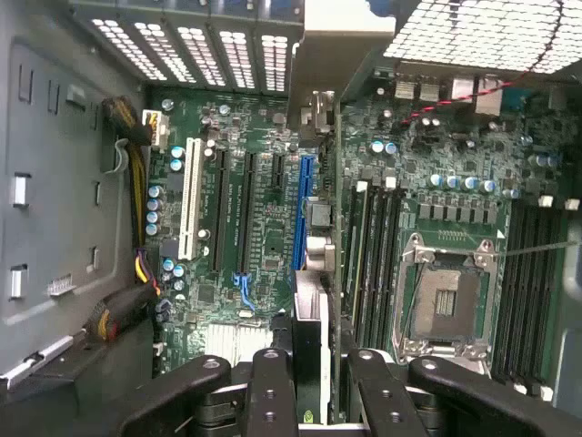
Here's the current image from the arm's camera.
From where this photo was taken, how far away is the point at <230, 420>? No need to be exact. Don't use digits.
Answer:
ten centimetres
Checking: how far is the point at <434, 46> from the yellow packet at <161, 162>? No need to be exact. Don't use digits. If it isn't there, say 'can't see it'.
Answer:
can't see it
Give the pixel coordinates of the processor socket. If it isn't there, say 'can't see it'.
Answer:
<446, 300>
